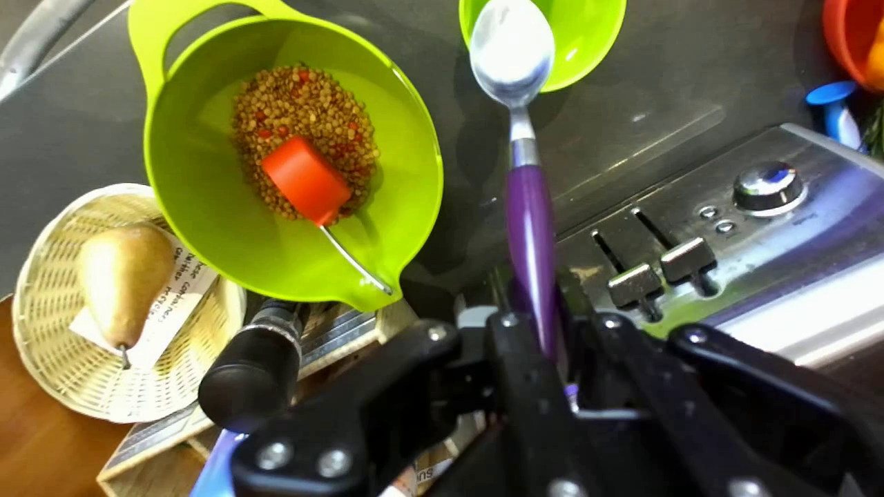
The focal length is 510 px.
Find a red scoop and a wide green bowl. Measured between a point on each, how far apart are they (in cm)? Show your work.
Red scoop: at (304, 176), depth ≈ 34.4 cm
Wide green bowl: at (204, 213), depth ≈ 35.5 cm
Gap in the image plane ≈ 7.7 cm
Depth gap = 35.5 − 34.4 = 1.1 cm
Total distance = √(gap in the image plane² + depth gap²) = √(7.7² + 1.1²) = 7.8 cm
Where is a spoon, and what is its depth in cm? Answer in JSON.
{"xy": [531, 213], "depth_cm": 16.7}
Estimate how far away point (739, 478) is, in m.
0.071
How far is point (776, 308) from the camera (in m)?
0.270
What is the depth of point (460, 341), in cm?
11.9
